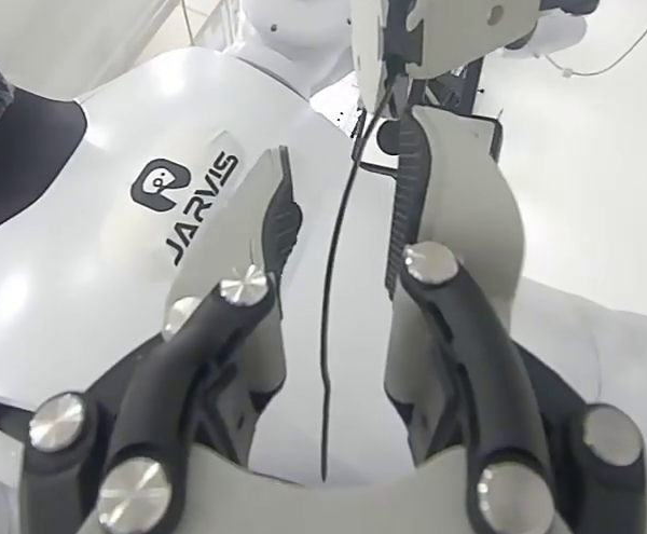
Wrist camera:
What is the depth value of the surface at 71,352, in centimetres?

The depth is 29.6 cm.

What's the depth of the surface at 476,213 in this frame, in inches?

It's roughly 3.9 in from the lens.

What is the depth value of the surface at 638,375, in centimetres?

Approximately 41.5 cm.

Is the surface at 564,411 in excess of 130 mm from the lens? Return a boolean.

false

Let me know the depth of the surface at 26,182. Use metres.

Roughly 0.332 m.

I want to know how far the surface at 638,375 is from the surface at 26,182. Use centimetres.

About 46.7 cm apart.

